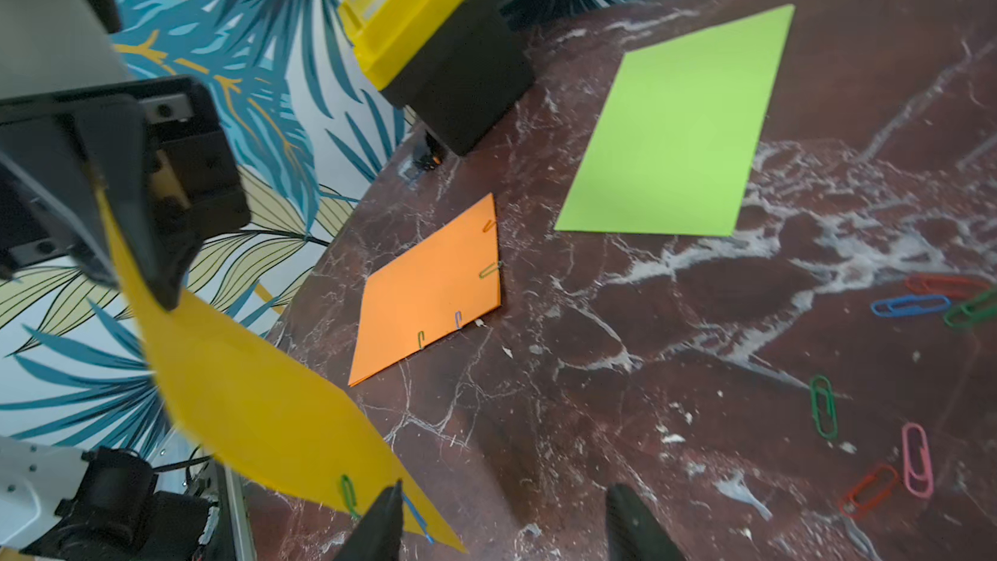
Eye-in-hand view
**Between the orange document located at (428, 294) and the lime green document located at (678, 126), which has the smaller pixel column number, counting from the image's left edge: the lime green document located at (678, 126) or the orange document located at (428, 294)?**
The orange document

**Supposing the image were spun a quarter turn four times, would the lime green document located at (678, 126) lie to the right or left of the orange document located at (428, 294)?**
Right

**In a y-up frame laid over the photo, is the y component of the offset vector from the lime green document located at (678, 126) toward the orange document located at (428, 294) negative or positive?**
Negative

